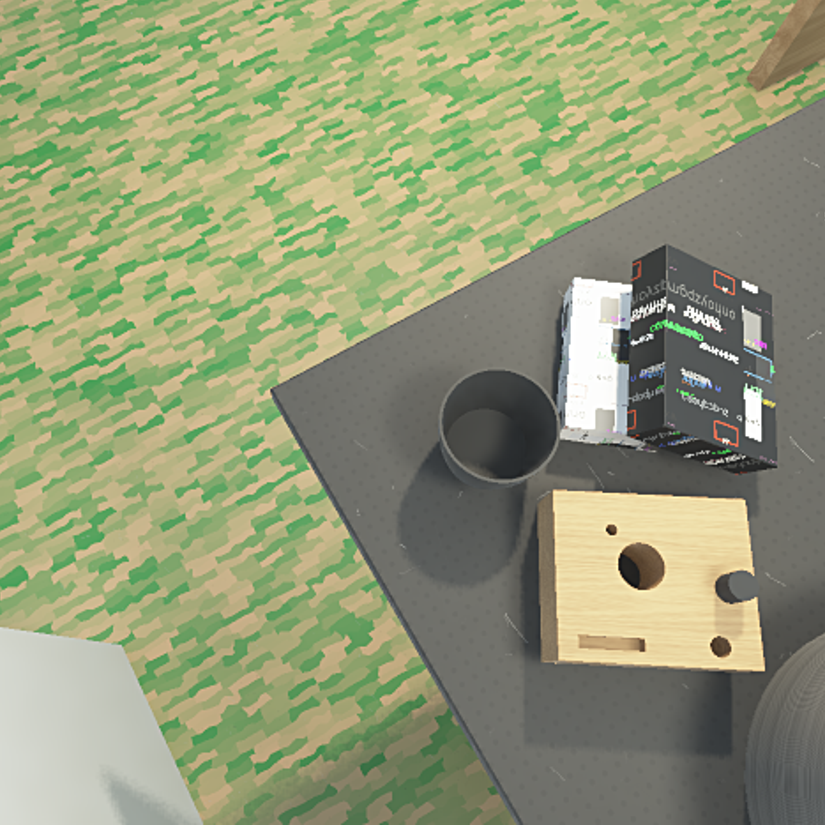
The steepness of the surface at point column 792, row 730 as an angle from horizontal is 87°.
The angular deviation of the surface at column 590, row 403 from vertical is 90°.
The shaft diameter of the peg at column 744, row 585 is 20 mm.
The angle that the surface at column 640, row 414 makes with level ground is 63°.
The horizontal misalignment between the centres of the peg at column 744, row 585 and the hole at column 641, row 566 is 60 mm.
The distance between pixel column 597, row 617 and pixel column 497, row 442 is 152 mm.
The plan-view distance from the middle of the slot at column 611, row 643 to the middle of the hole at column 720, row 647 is 72 mm.
